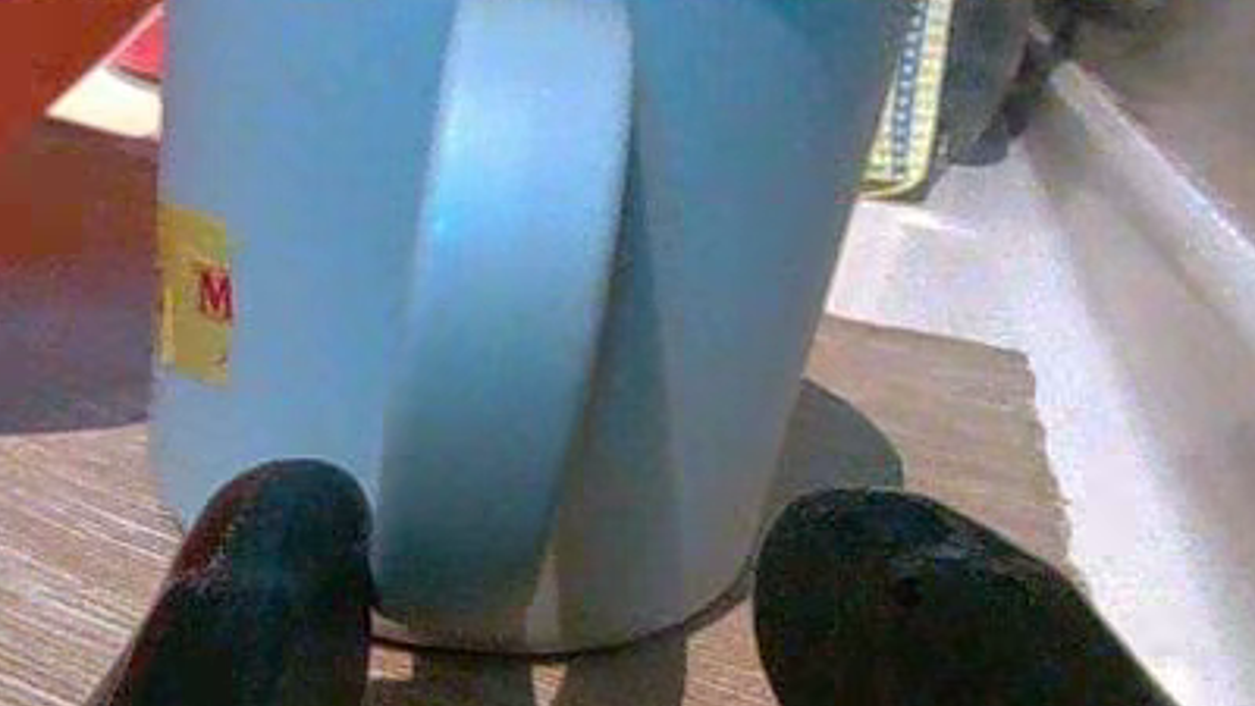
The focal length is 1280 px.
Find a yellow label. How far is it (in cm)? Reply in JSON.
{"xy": [192, 249], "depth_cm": 12.6}
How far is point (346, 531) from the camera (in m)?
0.099
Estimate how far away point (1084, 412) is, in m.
0.222
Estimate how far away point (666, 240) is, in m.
0.111
